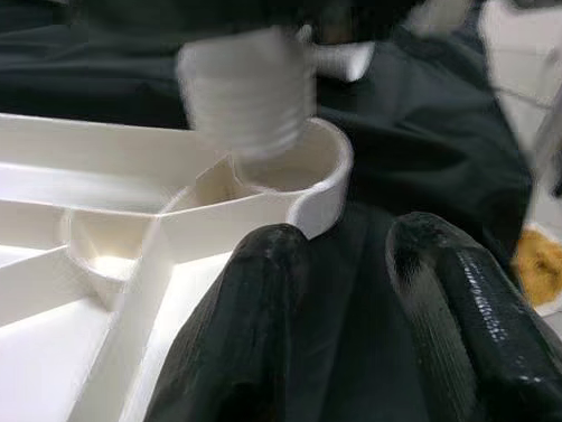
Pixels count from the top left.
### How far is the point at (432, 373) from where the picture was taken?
75 mm

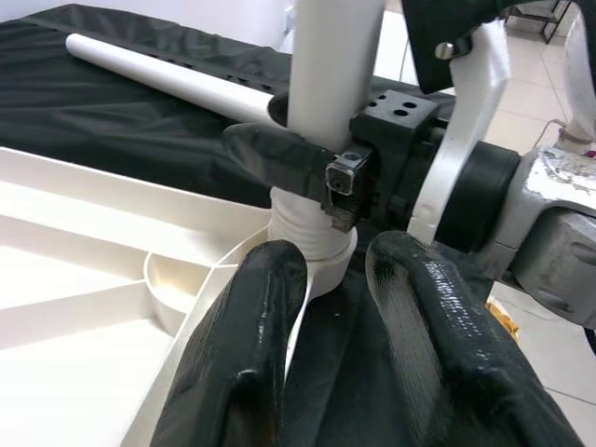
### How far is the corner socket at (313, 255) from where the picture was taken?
192 mm

